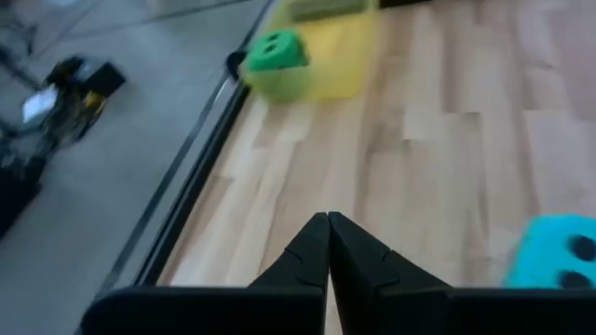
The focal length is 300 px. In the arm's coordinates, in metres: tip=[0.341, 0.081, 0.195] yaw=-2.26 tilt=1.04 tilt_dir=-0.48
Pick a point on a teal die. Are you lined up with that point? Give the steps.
Teal die: at (555, 257)
Going straight down, the gripper lands at: (389, 328)
Offset right in the picture ≈ 0.116 m
Offset up in the picture ≈ 0.022 m
Picture right, in the arm's axes = (cos(yaw), sin(yaw)) = (cos(-2.26), sin(-2.26)) = (-0.636, -0.772)
Picture up, in the arm's axes = (-sin(yaw), cos(yaw)) = (0.772, -0.636)
Move = offset right × picture right + offset up × picture up = 0.116 × (-0.636, -0.772) + 0.022 × (0.772, -0.636) = (-0.057, -0.104) m
Target = tip + move = (0.341, 0.081) + (-0.057, -0.104) = (0.284, -0.023) m
Length of the move = √((-0.057)² + (-0.104)²) = 0.119 m
Lined up (within 0.02 m)? 0.119 ≥ 0.02, so no
